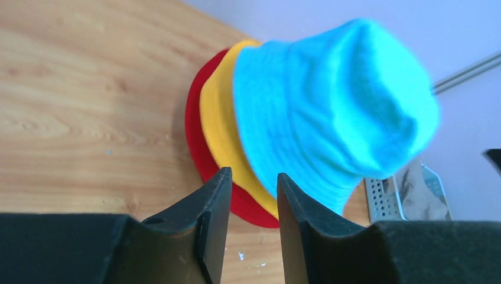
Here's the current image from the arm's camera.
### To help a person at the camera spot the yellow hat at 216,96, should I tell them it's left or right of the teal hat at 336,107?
Left

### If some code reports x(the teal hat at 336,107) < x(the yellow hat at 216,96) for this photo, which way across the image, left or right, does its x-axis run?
Left

